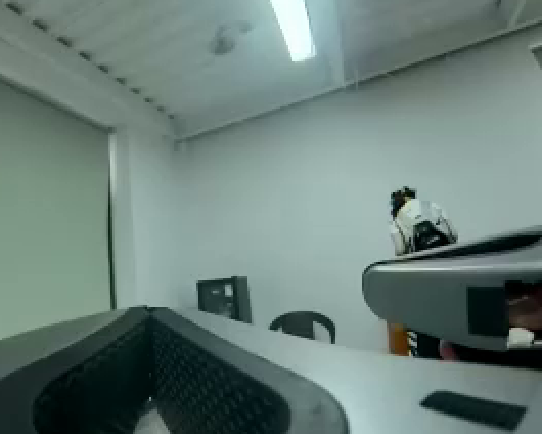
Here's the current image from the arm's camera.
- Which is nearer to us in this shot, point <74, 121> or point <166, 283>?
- Point <74, 121>.
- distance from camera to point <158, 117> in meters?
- About 2.96 metres.
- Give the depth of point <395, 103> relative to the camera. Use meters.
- About 3.08 metres.
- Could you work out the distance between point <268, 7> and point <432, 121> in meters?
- About 1.94 metres.
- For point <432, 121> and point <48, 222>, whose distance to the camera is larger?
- Point <432, 121>.
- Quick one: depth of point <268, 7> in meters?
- About 2.00 metres.
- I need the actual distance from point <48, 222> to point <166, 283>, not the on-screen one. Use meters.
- About 1.31 metres.
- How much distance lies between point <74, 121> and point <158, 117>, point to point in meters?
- About 1.01 metres.
